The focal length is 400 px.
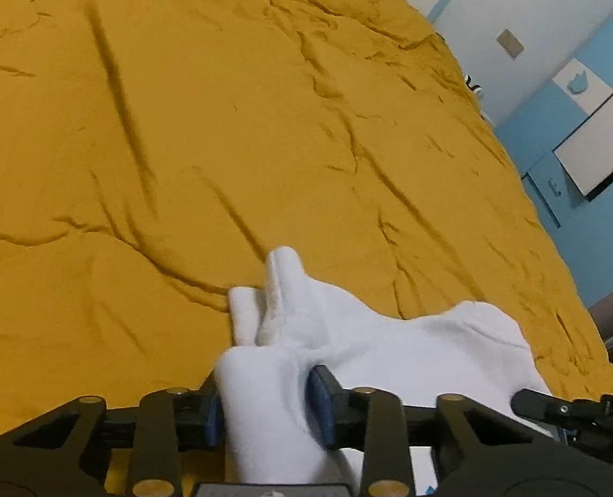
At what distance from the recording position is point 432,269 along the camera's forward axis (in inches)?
14.19

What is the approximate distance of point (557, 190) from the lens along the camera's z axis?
5.424 ft

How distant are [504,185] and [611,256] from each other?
1027mm

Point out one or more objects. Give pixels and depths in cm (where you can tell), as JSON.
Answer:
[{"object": "small white garment", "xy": [404, 350]}, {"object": "mustard-yellow bedspread", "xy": [109, 135], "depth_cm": 22.7}]

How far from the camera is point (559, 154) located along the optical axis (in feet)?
5.54

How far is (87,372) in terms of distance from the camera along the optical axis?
0.13m

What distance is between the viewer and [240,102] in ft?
1.13

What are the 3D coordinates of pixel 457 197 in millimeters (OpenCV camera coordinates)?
(208, -72, 518)

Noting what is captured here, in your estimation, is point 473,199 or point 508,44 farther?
point 508,44

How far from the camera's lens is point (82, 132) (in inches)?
8.47

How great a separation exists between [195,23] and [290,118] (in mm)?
192

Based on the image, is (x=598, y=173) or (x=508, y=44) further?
(x=508, y=44)

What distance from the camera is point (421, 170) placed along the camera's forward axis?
49.6 cm

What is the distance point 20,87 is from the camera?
0.668 feet

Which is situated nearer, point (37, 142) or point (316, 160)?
point (37, 142)

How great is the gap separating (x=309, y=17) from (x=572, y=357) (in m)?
0.84

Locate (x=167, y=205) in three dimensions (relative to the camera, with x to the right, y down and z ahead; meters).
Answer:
(-0.078, -0.026, 0.217)

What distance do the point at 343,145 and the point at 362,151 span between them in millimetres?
29
